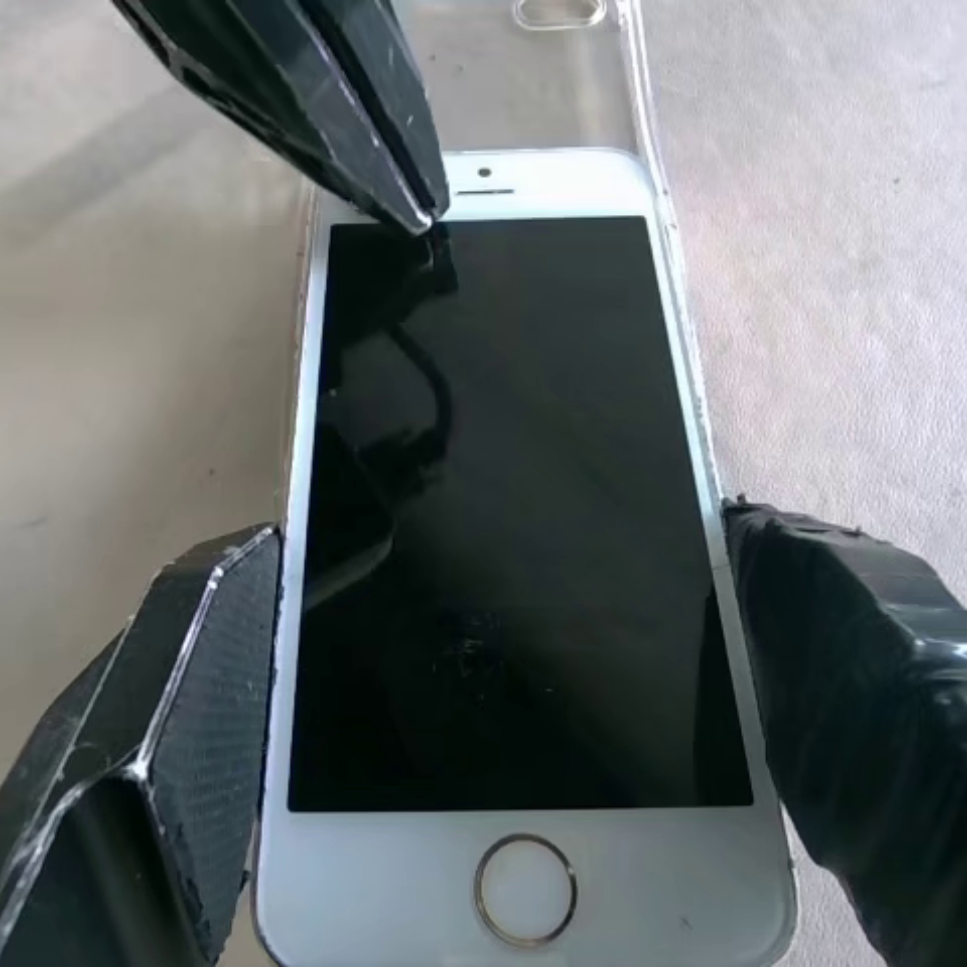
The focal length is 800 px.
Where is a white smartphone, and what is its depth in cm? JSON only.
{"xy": [518, 770], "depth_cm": 8.6}
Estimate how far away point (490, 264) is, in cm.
12.2
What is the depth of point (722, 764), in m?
0.09
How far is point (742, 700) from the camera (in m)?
0.09
